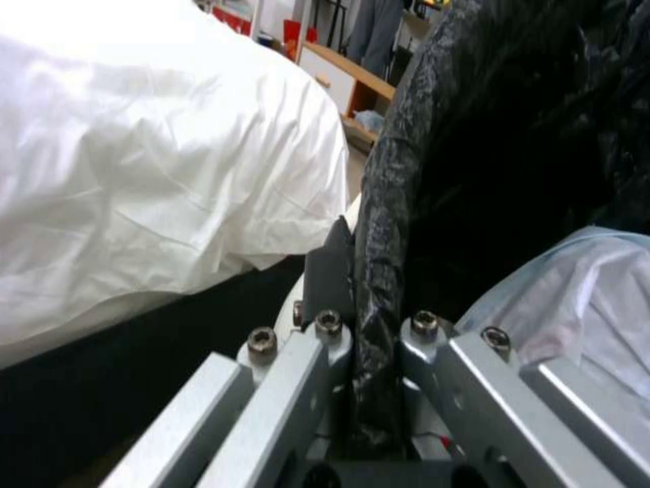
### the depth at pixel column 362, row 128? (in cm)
200.2 cm or so.

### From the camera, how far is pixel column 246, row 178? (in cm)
Maybe 40.6 cm.

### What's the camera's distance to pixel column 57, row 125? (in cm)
I'd estimate 25.6 cm.

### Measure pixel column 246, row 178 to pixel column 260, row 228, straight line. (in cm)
Around 6.5 cm, point to point.

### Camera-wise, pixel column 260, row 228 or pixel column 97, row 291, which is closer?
It looks like pixel column 97, row 291 is nearer.

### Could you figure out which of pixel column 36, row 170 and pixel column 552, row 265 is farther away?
Looks like pixel column 36, row 170.

